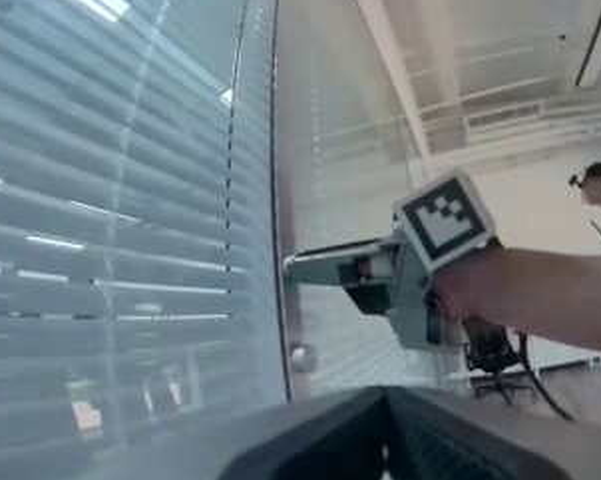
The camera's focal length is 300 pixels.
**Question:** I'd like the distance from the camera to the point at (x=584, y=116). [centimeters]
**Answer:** 212.3 centimeters

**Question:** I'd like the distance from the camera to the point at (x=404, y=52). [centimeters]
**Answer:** 241.5 centimeters

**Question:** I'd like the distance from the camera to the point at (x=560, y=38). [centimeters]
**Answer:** 179.1 centimeters

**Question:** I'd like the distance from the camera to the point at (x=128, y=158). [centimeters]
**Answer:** 22.2 centimeters

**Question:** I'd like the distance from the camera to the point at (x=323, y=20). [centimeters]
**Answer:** 64.3 centimeters

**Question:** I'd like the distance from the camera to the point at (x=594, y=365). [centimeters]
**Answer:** 207.2 centimeters

